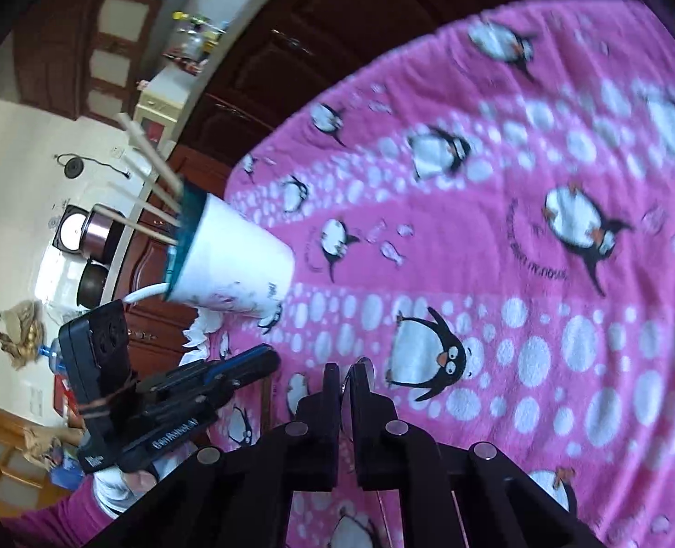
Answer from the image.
The camera sees the cup at (x=229, y=260) at a depth of 24.0 centimeters.
The camera sees the spot at pixel (x=109, y=401) at a depth of 12.1 centimeters.
The camera sees the spot at pixel (x=164, y=113) at a depth of 110.5 centimeters.
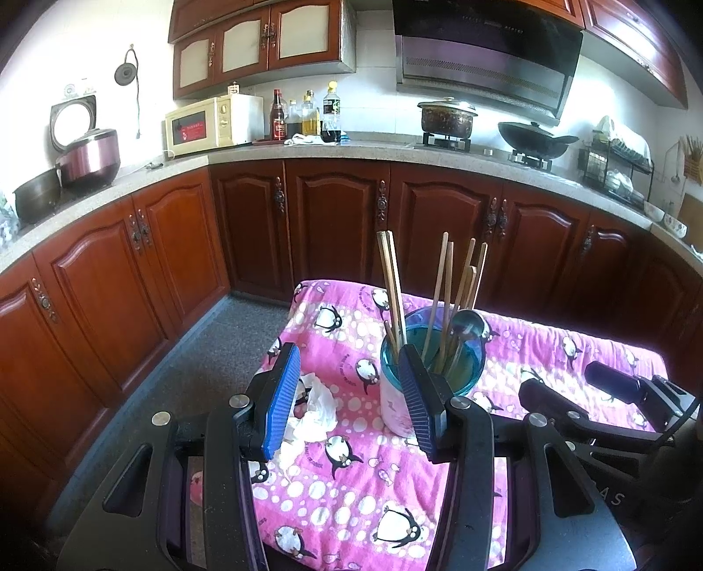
The camera sees the spot at pixel (x=277, y=283) at a depth of 126.8 centimeters.
The camera sees the spot at pixel (x=532, y=226) at a depth of 80.3 centimeters.
The camera sees the spot at pixel (x=420, y=460) at a depth of 28.1 centimeters.
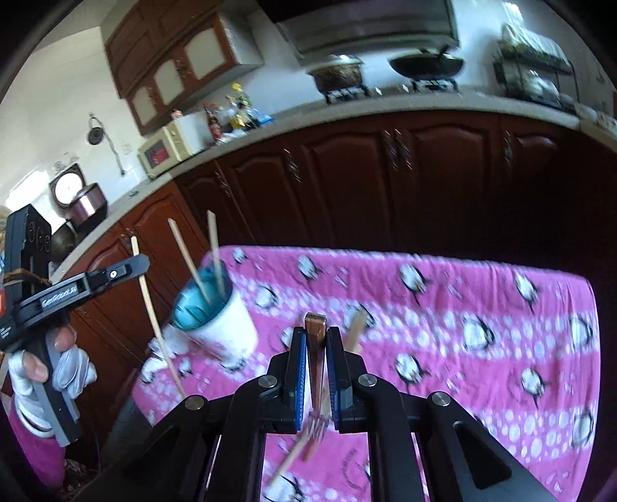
The camera sees the pot at (x=337, y=75) at a depth of 70.5 centimeters.
The camera sees the cream microwave at (x=166, y=148) at a depth of 120.1 centimeters.
The camera sees the fork at (x=315, y=370) at a depth of 12.1 centimeters.
